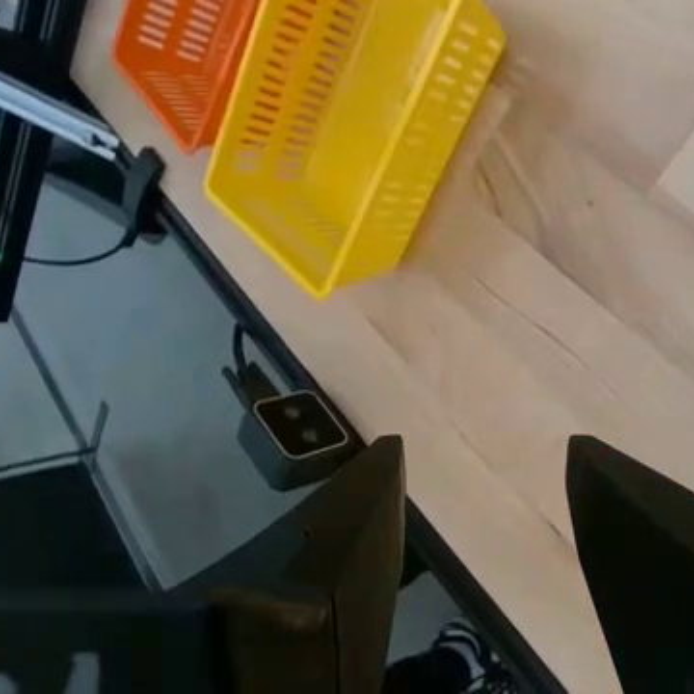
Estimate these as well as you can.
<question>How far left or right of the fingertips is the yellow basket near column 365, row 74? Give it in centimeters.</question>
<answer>4.9 centimeters to the left</answer>
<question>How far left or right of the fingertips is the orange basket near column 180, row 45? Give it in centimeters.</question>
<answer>17.5 centimeters to the left</answer>
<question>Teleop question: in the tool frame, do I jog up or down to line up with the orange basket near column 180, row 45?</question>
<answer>up</answer>
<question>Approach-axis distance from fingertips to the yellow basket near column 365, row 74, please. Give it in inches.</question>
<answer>10.7 inches</answer>
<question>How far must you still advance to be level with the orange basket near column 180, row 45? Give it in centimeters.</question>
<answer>34.6 centimeters</answer>
